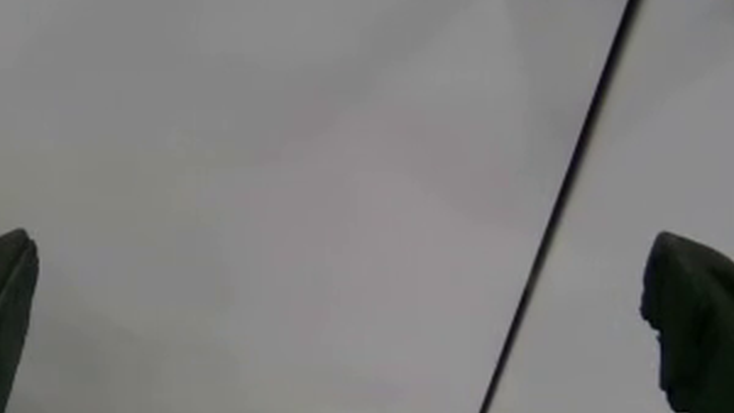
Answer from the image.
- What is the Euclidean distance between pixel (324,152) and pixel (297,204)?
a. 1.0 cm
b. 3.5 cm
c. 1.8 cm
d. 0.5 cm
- b
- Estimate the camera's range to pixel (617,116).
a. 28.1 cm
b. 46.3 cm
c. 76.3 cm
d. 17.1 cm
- a
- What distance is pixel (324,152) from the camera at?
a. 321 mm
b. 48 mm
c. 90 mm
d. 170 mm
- a
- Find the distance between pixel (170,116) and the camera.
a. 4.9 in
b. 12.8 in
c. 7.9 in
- b
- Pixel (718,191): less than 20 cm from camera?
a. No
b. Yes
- a
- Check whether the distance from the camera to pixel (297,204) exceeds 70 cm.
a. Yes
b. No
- b
